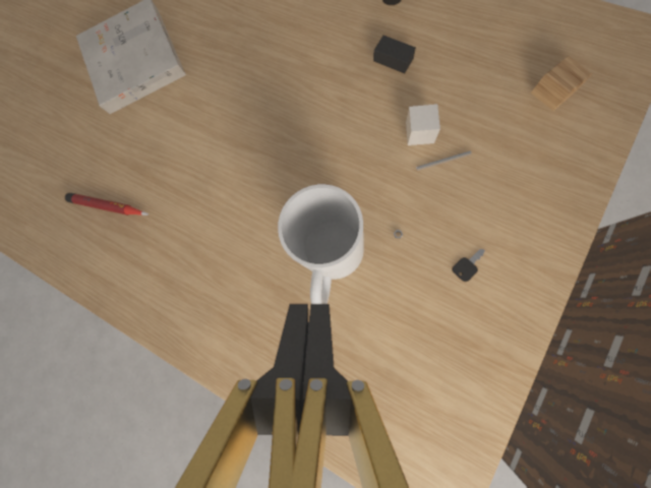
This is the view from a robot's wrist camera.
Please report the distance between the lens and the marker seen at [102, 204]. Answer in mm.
411
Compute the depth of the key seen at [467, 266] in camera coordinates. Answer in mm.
350
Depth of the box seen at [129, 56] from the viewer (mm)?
445
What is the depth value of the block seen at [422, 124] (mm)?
358
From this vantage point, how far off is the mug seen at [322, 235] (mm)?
376
